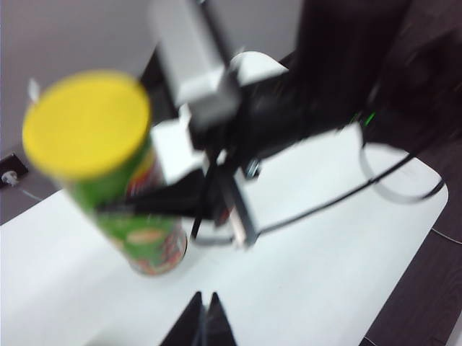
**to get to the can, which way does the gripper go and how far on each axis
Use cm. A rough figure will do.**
Left by 8 cm, up by 1 cm and forward by 11 cm

